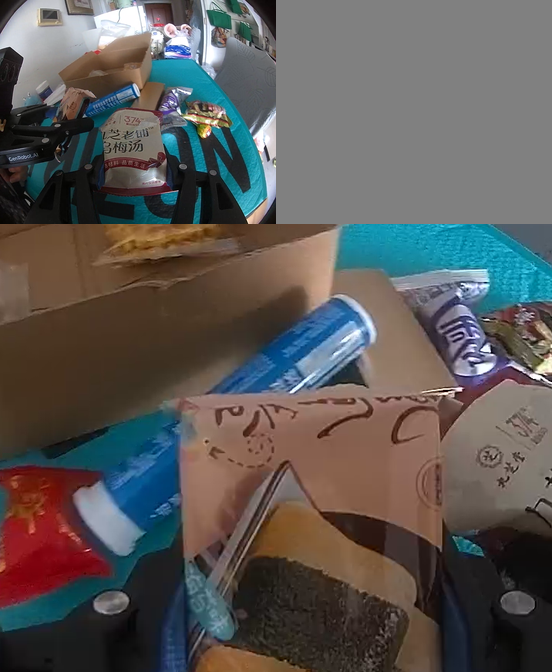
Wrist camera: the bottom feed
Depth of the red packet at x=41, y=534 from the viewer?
6.5 in.
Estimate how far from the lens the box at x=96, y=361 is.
The box at x=96, y=361 sits about 7.5 in away.
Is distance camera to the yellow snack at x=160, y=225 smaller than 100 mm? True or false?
false
